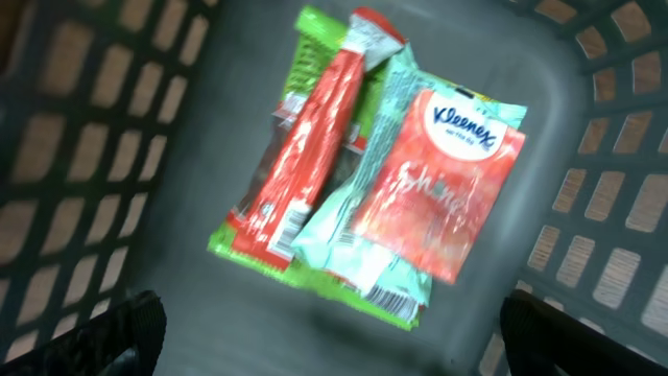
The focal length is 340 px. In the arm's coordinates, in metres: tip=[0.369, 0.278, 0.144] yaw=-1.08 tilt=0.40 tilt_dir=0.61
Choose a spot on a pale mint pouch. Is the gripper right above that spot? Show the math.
Pale mint pouch: pixel (335, 251)
Spot straight below the gripper: (340, 244)
Error right in the image ≈ -0.002 m
Error up in the image ≈ -0.004 m
Image right, in the arm's axes = (cos(yaw), sin(yaw)) = (cos(-1.08), sin(-1.08)) = (0.471, -0.882)
Image up, in the arm's axes = (-sin(yaw), cos(yaw)) = (0.882, 0.471)
Move = error right × image right + error up × image up = -0.002 × (0.471, -0.882) + (-0.004) × (0.882, 0.471) = (-0.004, 0.000) m
New position = tip + move = (0.369, 0.278) + (-0.004, 0.000) = (0.365, 0.278) m
Distance to move = √((-0.004)² + 0.000²) = 0.004 m
Lined up (within 0.02 m)? 0.004 < 0.02, so yes
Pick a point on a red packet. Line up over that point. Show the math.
Red packet: pixel (423, 213)
Spot straight below the gripper: (340, 244)
Error right in the image ≈ 0.037 m
Error up in the image ≈ 0.021 m
Image right, in the arm's axes = (cos(yaw), sin(yaw)) = (cos(-1.08), sin(-1.08)) = (0.471, -0.882)
Image up, in the arm's axes = (-sin(yaw), cos(yaw)) = (0.882, 0.471)
Move = error right × image right + error up × image up = 0.037 × (0.471, -0.882) + 0.021 × (0.882, 0.471) = (0.036, -0.023) m
New position = tip + move = (0.369, 0.278) + (0.036, -0.023) = (0.405, 0.255) m
Distance to move = √(0.036² + (-0.023)²) = 0.043 m
Lined up to begin with (within 0.02 m)? 0.043 ≥ 0.02, so no
